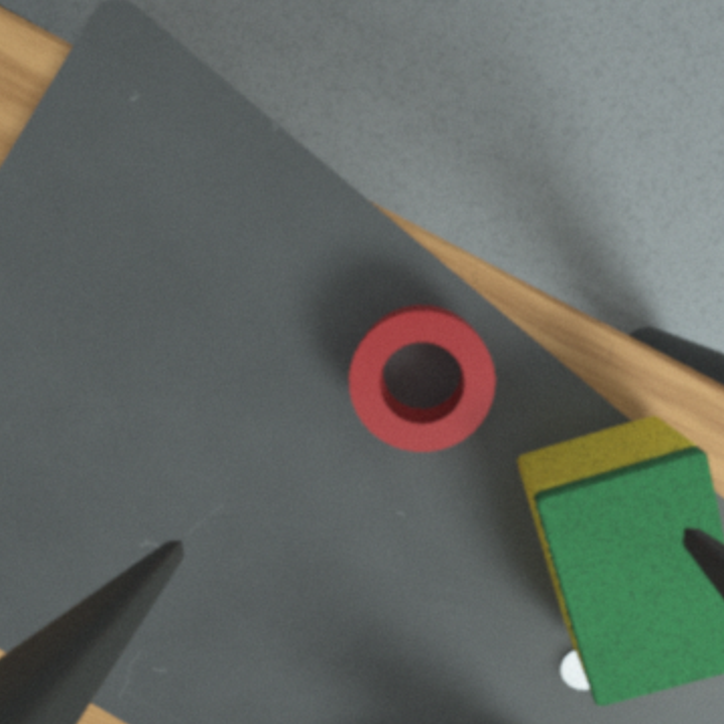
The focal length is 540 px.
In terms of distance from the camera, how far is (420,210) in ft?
2.628

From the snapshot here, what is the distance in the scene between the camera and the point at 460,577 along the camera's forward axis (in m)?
0.239

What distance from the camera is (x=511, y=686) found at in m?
0.249

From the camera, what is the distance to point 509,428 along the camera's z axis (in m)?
0.221

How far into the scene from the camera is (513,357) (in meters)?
0.214

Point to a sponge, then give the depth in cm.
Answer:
(634, 557), 18.5 cm

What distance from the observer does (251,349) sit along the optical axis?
22.5 centimetres

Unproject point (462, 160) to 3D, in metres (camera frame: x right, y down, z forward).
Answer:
(0.151, -0.291, 0.779)

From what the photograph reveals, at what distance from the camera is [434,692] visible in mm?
254

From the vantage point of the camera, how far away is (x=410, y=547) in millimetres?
238

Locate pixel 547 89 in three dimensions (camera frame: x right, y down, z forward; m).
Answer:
(0.266, -0.383, 0.745)
